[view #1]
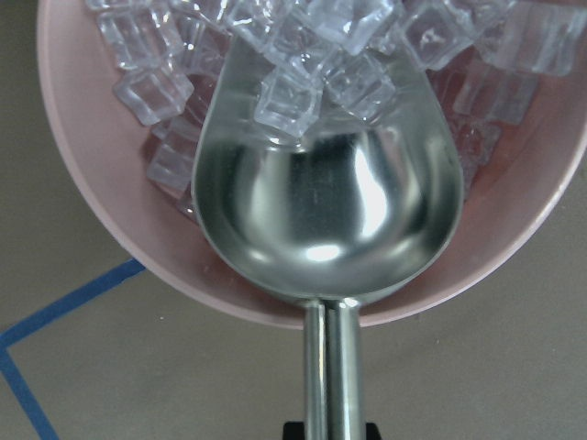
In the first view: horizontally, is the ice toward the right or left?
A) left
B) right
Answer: A) left
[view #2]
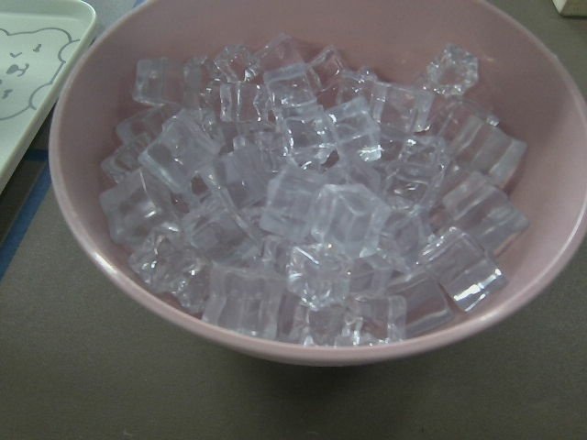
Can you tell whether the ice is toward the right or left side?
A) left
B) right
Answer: B) right
